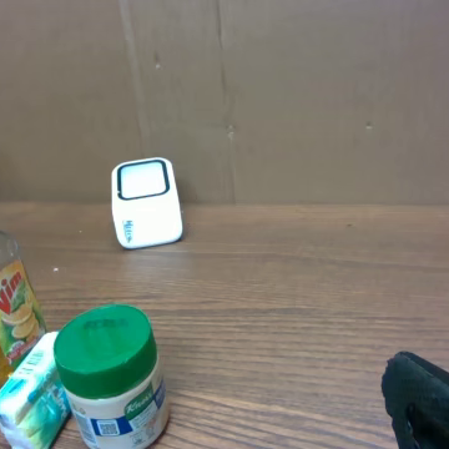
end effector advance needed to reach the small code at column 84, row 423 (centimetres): 11.5
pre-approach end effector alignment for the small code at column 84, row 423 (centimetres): left by 7.2 and down by 16.1
